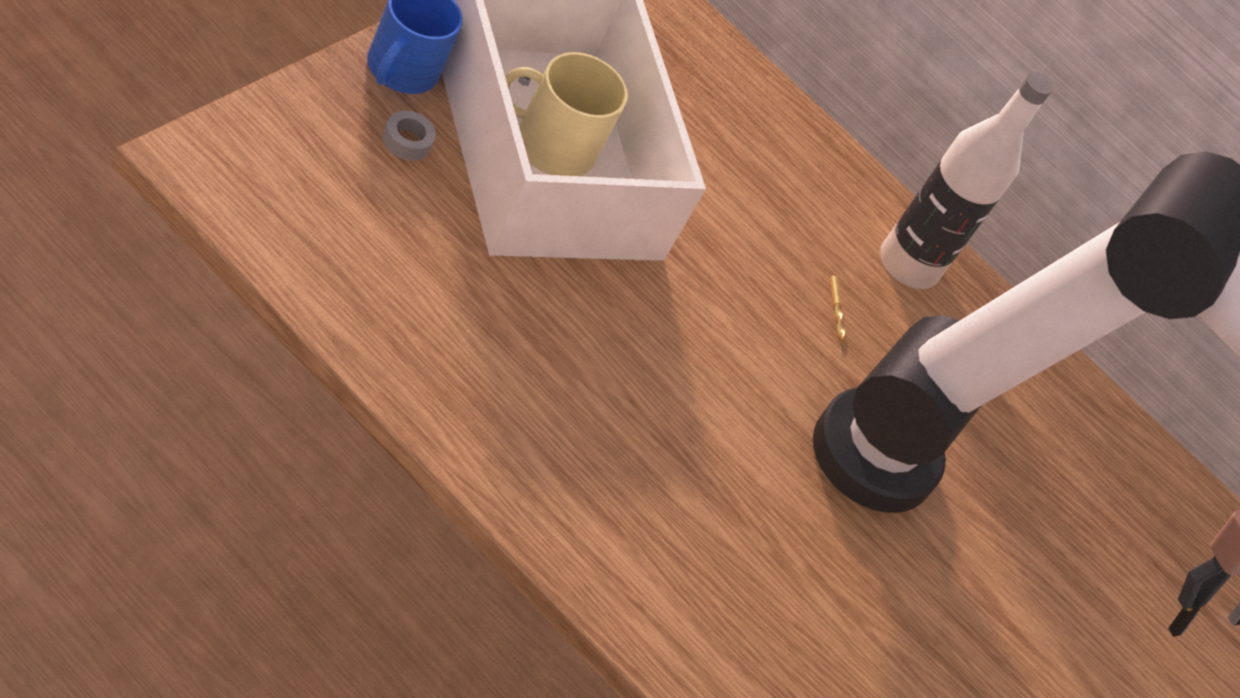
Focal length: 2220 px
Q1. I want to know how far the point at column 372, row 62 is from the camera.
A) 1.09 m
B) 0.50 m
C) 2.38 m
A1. C)

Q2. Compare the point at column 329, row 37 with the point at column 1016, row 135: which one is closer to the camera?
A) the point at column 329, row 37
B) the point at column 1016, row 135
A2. B)

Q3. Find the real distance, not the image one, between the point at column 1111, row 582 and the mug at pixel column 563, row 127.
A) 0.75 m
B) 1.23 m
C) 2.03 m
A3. A)

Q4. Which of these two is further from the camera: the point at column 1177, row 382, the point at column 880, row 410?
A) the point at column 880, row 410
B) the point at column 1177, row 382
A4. B)

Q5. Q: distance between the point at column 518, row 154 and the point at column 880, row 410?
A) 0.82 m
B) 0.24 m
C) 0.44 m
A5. C)

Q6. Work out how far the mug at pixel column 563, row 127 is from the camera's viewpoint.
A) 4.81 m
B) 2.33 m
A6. B)

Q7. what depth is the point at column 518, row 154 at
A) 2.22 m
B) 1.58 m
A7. A)

